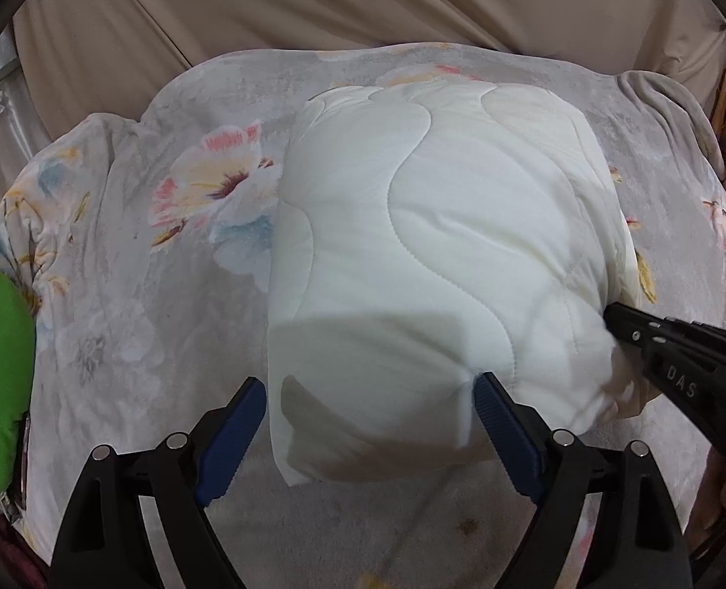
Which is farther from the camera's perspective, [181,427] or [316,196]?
[181,427]

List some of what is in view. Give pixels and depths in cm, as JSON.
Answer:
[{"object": "folded cream-white quilted garment", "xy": [436, 269], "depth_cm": 11.7}, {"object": "grey floral blanket", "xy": [122, 280], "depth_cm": 27.2}]

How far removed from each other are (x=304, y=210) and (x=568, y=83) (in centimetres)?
57.1

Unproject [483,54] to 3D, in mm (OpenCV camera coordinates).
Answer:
(215, -434, 381)

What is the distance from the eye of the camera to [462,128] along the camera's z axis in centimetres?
13.6

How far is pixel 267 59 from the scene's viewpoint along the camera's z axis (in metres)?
0.388

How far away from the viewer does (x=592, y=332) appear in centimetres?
12.4

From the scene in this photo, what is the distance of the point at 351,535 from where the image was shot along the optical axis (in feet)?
0.494

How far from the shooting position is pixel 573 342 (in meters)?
0.118

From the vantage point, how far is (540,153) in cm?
13.2

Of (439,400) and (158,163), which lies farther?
(158,163)

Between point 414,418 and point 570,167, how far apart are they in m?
0.160

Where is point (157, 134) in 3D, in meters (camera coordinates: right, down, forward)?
(-0.350, -0.272, 0.370)

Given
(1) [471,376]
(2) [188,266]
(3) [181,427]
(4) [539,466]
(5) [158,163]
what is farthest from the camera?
(5) [158,163]

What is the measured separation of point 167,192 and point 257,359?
0.291 meters

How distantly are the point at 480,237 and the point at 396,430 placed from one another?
0.284 ft

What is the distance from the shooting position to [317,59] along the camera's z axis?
1.344ft

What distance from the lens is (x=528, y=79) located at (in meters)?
0.347
